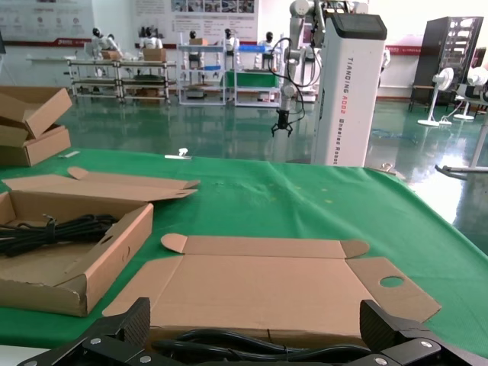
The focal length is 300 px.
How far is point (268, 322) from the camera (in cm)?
26.1
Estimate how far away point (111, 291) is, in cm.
33.8
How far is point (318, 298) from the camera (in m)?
0.305
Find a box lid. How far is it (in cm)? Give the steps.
Location: (87, 183)
Opposite edges: (24, 176), (194, 192)
Size in the image = sqrt((194 - 24)**2 + (192 - 176)**2) = 171 px
Real size ~ 31.1 cm
Depth = focal length * real size / size in the image = 300 * 31.1 / 171 = 54.6 cm
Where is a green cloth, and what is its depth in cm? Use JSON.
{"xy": [252, 198], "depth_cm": 58.0}
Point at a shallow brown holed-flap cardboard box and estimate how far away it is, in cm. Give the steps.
Location: (285, 291)
Opposite edges: (126, 286), (430, 297)
Size in the image = sqrt((430 - 126)**2 + (297 - 286)**2) = 304 px
Real size ~ 33.6 cm
Depth = focal length * real size / size in the image = 300 * 33.6 / 304 = 33.2 cm
